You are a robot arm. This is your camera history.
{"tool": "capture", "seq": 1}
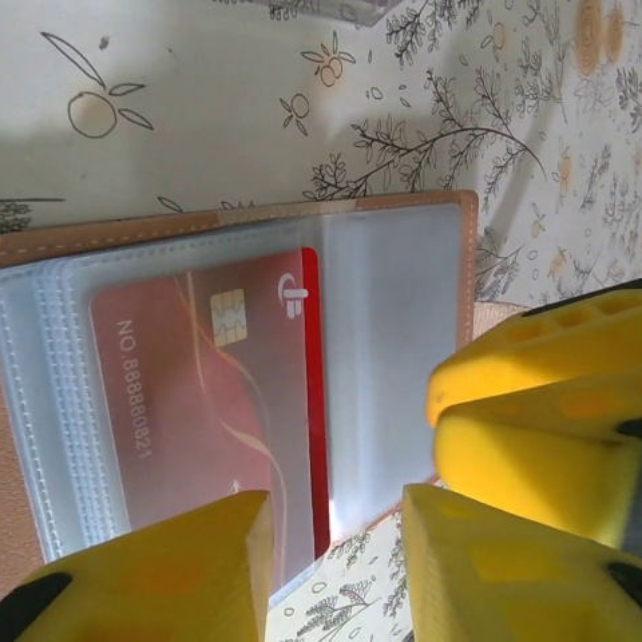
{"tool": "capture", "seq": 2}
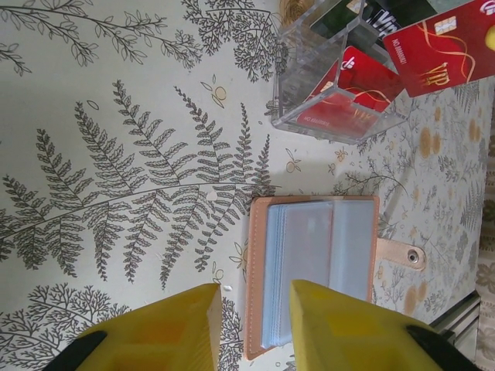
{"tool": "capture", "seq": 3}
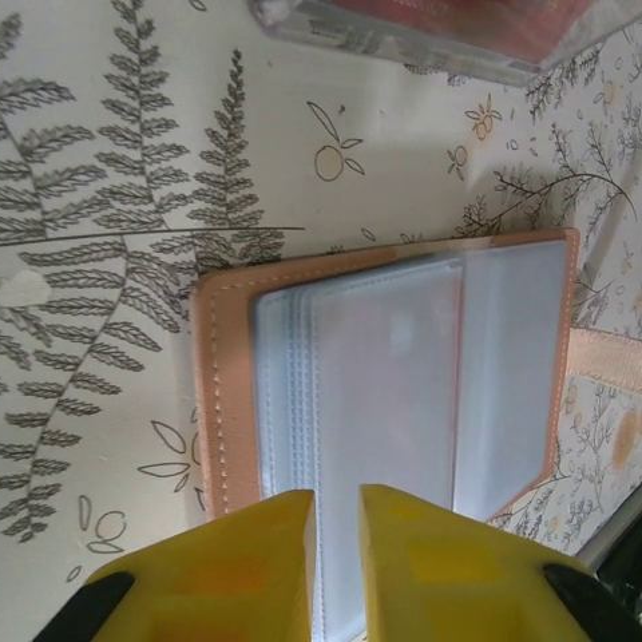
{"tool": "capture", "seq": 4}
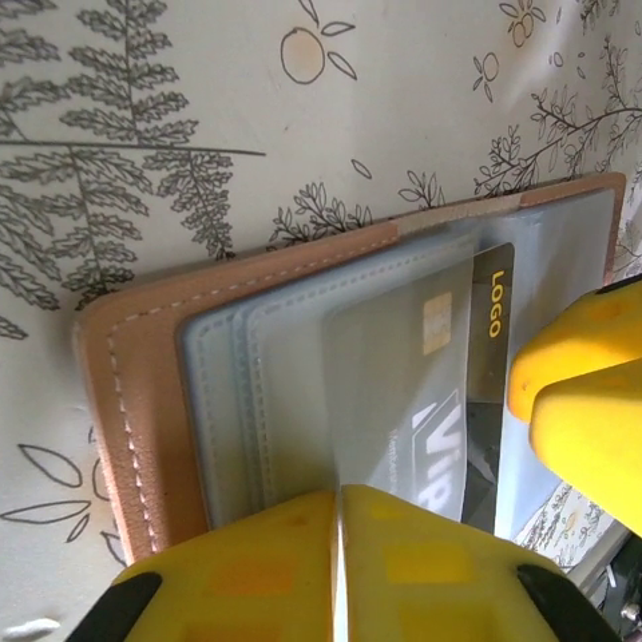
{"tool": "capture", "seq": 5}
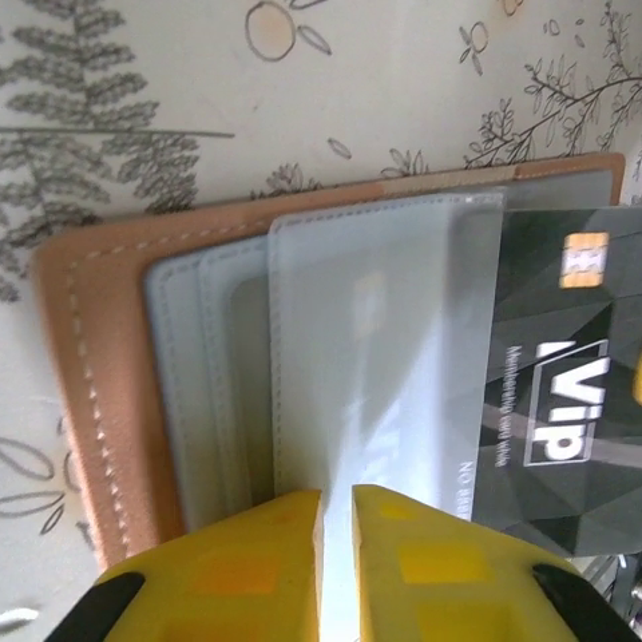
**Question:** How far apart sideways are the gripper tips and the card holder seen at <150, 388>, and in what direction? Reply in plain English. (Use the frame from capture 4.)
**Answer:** That's 0.026 m left.

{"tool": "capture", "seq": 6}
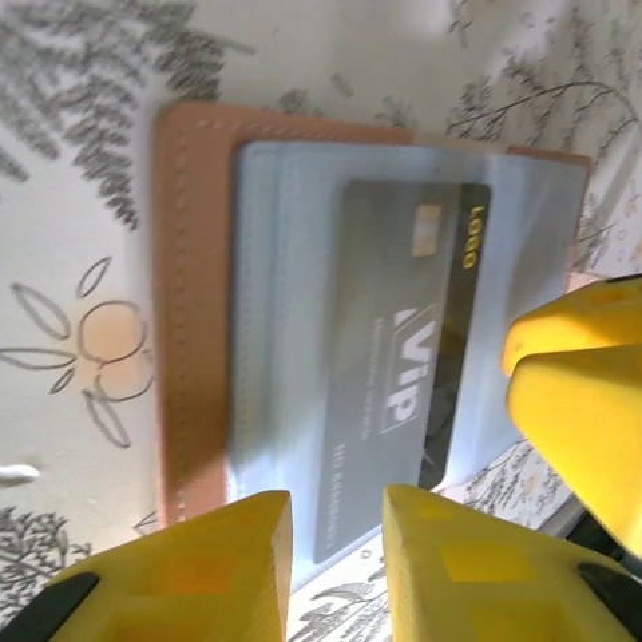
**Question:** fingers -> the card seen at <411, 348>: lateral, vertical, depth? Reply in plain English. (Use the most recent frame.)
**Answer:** Roughly 0.018 m right, 0.011 m up and 0.041 m forward.

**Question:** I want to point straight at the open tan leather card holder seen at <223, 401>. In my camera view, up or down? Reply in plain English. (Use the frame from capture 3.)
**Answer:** It has to go up to point at the open tan leather card holder seen at <223, 401>.

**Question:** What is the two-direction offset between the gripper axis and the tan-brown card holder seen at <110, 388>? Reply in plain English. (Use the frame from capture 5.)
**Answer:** Jog 0.030 m left and 0.034 m up.

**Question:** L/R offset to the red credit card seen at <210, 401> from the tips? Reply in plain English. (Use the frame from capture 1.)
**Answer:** Probably 0.026 m left.

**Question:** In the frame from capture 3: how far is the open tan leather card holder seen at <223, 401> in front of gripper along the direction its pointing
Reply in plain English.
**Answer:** The open tan leather card holder seen at <223, 401>: 0.016 m.

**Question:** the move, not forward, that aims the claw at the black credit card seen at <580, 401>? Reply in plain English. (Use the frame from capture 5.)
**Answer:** It needs 0.054 m right and 0.005 m up.

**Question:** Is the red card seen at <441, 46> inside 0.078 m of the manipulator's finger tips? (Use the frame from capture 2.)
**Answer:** No

